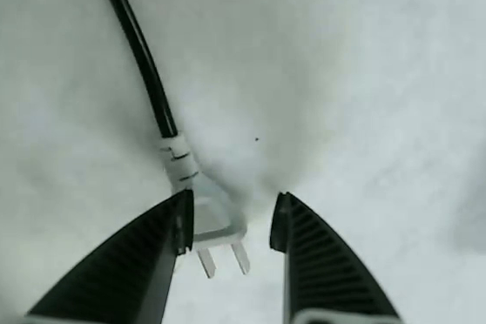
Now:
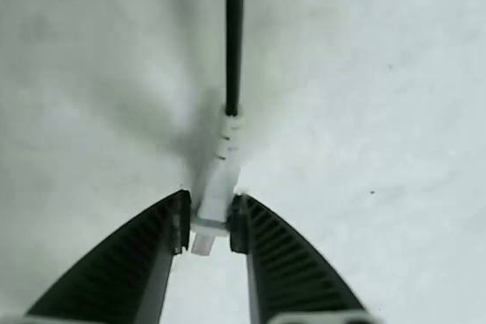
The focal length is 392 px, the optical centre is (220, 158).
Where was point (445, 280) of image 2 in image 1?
hidden
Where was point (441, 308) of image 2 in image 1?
hidden
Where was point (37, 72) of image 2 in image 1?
out of view
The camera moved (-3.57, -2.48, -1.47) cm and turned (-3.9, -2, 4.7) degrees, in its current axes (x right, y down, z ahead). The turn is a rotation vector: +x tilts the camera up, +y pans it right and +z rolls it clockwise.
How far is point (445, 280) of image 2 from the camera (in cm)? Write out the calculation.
In image 1: hidden, so can't triangulate
Depth ≈ 15.3 cm
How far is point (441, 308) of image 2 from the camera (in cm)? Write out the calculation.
In image 1: hidden, so can't triangulate
Depth ≈ 16.3 cm
